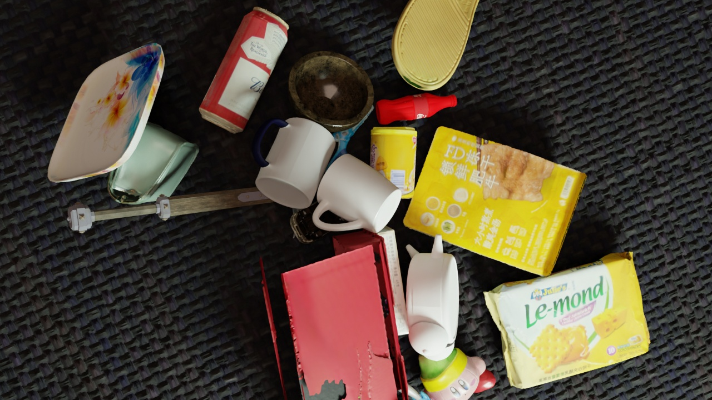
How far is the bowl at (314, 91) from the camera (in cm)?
72.8
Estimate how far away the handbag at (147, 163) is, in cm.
68.4
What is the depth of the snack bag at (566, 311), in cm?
78.5
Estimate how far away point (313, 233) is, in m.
0.713
